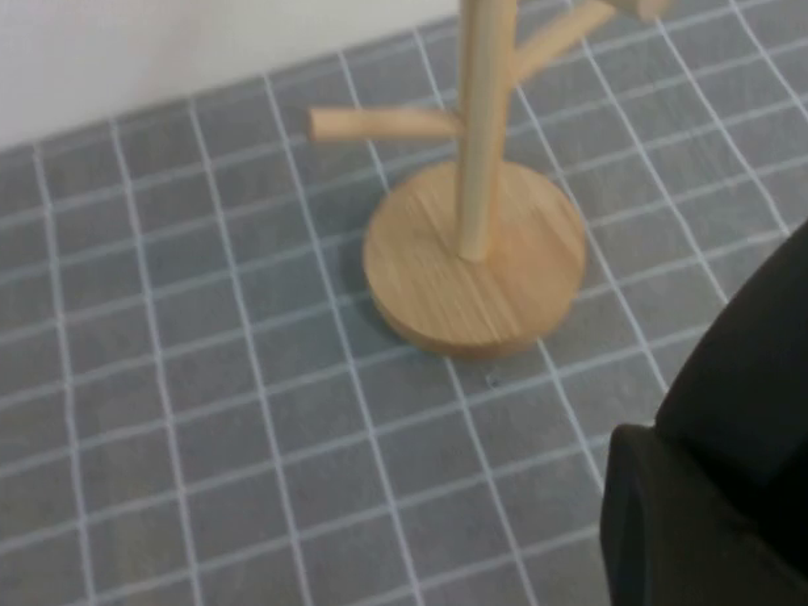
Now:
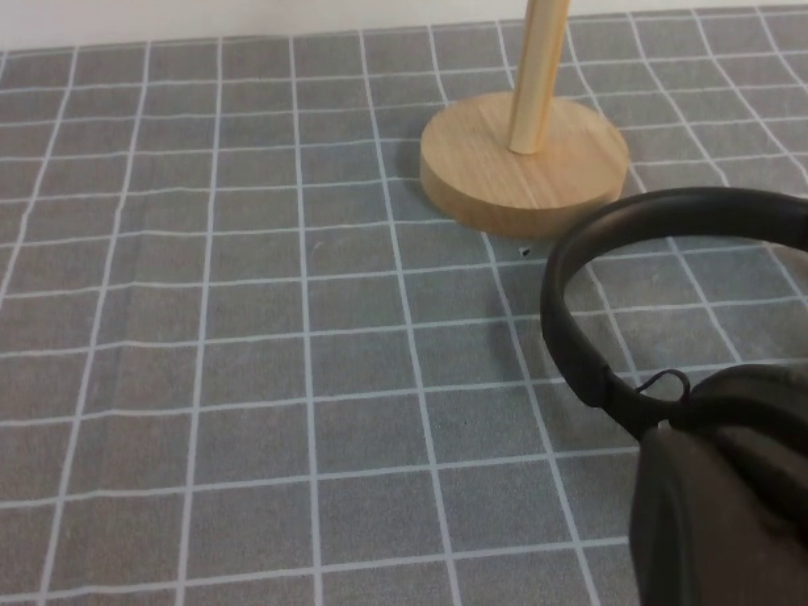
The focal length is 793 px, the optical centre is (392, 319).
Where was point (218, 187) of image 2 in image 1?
[163, 350]
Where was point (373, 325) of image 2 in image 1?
[358, 514]
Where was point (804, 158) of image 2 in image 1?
[770, 178]
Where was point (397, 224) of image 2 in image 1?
[357, 365]
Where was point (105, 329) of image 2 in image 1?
[97, 575]
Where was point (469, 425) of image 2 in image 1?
out of view
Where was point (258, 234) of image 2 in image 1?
[219, 410]
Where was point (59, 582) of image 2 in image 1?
out of view
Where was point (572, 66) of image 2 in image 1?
hidden
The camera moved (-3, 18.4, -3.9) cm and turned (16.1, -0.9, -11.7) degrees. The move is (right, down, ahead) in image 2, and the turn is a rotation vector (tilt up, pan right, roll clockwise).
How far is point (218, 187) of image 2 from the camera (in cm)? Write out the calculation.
Same point in image 1: (163, 350)
Lens distortion: small
Corrected for the turn = (163, 350) rotated by (-16.1, 0.9, 11.7) degrees = (142, 530)
Shift in y = 530 - 187 = 343 px
Pixels from centre = 530 - 319 = 211 px
Depth = (focal length · move down - pixels from centre · move ahead) / shift = (793 · 18.4 - 211 · (-3.9)) / 343 = (14591.2 - (-822.9)) / 343 = 15414.1 / 343 = 44.9 cm
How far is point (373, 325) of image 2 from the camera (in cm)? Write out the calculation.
Same point in image 1: (358, 514)
Lens distortion: small
Corrected for the turn = (358, 514) rotated by (-16.1, 0.9, 11.7) degrees = (299, 762)
Shift in y = 762 - 325 = 437 px
Pixels from centre = 762 - 319 = 443 px
Depth = (focal length · move down - pixels from centre · move ahead) / shift = (793 · 18.4 - 443 · (-3.9)) / 437 = (14591.2 - (-1727.7)) / 437 = 16318.9 / 437 = 37.3 cm
